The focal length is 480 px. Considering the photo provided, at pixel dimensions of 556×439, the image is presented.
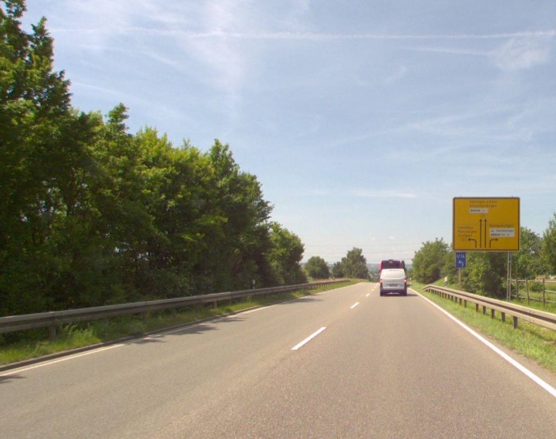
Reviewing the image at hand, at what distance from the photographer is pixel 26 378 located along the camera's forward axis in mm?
8430

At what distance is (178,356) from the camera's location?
32.5ft

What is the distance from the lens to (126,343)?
479 inches

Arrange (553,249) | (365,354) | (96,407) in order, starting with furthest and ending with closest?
(553,249)
(365,354)
(96,407)

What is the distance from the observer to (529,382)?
5807 mm

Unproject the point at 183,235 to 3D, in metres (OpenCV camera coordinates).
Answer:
(-4.08, 0.85, 24.08)

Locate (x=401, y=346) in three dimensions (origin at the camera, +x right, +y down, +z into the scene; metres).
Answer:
(2.54, 2.58, 9.37)

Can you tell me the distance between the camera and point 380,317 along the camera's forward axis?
15835 mm

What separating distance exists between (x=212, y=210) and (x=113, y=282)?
860 cm

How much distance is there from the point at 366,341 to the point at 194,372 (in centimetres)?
413

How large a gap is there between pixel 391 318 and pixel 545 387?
10.1 meters

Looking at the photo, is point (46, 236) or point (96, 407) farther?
point (46, 236)

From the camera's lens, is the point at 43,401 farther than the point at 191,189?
No

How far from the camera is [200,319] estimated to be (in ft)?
55.5

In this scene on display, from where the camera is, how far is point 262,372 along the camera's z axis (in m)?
7.68

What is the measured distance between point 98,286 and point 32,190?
15.2ft

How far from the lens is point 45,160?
18233mm

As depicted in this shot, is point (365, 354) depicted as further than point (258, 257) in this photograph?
No

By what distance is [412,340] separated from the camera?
10186 millimetres

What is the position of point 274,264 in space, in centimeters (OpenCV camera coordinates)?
(4, 400, 4325)

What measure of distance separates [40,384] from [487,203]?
23.0 m

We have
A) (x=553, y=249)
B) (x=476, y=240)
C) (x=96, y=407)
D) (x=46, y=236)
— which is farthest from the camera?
(x=553, y=249)

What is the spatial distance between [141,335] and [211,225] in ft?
40.0
